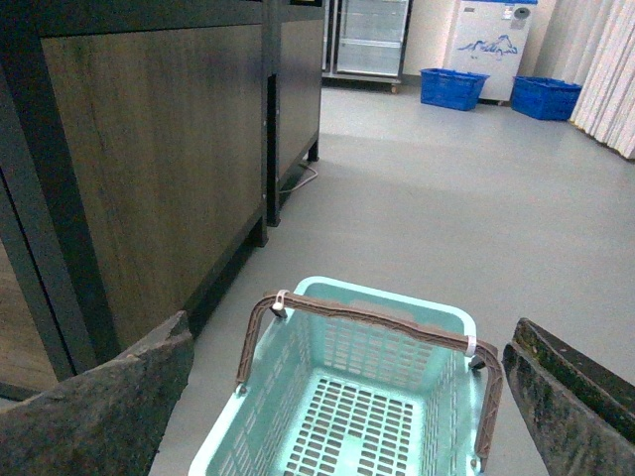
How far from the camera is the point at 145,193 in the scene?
0.516 metres

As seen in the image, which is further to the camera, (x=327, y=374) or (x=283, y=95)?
(x=283, y=95)

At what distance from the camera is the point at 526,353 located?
0.091 m

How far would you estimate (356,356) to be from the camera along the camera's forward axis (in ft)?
2.290

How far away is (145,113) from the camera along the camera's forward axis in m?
0.496

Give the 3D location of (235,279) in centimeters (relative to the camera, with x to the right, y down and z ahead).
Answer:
(-20.1, 8.9, 98.1)

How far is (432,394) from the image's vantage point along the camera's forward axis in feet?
2.189

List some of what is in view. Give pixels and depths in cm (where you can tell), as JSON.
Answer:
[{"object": "dark wood cabinet", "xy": [150, 149], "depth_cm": 51.5}, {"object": "white freezer", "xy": [486, 45]}]

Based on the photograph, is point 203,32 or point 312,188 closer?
point 203,32

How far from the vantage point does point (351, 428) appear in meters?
0.646

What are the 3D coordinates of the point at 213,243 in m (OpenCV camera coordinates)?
(-0.201, 0.000, 0.775)

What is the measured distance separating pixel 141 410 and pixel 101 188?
0.412 m

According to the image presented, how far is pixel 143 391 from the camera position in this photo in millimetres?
78

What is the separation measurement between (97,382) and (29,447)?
0.045ft

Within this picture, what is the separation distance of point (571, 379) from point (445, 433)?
0.535m

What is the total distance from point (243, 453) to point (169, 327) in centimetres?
45.4

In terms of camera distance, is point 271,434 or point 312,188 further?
point 312,188

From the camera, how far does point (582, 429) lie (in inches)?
2.88
